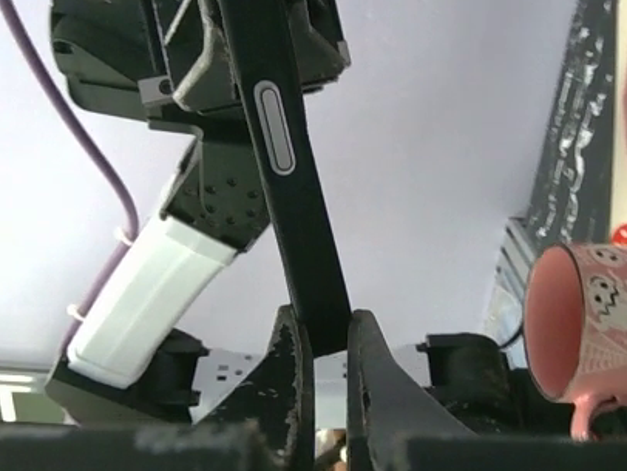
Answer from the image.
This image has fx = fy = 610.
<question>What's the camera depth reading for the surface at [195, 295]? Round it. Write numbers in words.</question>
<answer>forty-one centimetres</answer>
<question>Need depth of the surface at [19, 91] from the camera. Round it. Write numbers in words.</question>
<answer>seventy-three centimetres</answer>
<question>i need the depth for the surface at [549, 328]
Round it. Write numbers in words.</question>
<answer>thirty-six centimetres</answer>
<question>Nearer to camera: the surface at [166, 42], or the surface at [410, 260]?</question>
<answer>the surface at [166, 42]</answer>
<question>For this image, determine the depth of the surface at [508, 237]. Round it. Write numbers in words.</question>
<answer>seventy-seven centimetres</answer>
